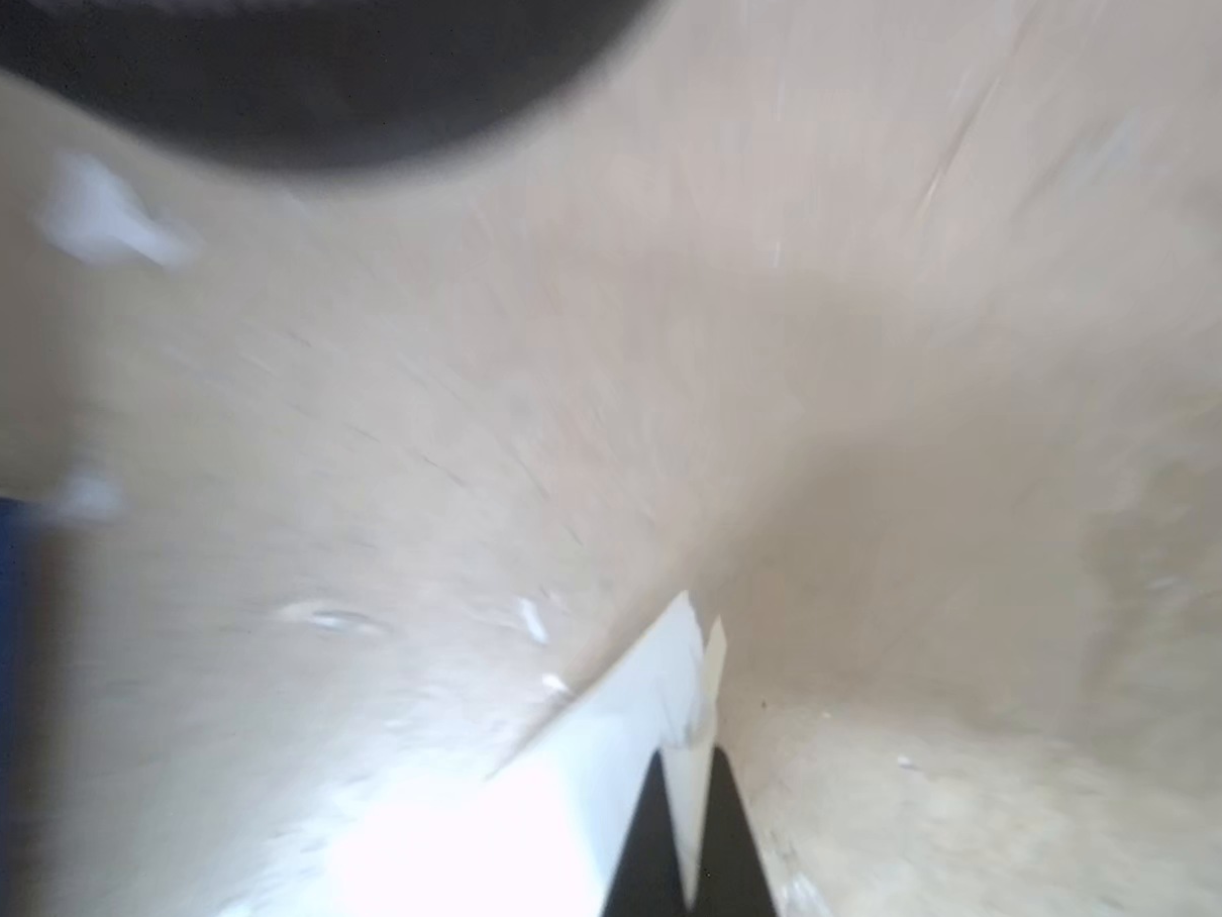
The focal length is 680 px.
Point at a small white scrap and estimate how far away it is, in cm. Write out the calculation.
Location: (92, 220)
Edge pixels: (79, 259), (136, 194)
Apparent size = sqrt((136 - 79)^2 + (259 - 194)^2) = 86 px
Physical size ≈ 1.9 cm
Depth = focal length * physical size / apparent size = 680 * 1.9 / 86 = 15.0 cm
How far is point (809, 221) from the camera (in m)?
0.157
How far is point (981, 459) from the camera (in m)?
0.152
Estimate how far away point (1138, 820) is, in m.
0.145
